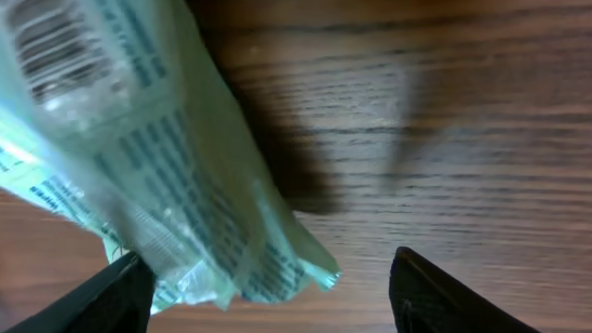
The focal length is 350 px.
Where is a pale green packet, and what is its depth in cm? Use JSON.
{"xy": [83, 107], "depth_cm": 6.6}
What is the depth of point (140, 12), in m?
0.065
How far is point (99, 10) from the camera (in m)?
0.062
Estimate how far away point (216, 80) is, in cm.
9.0
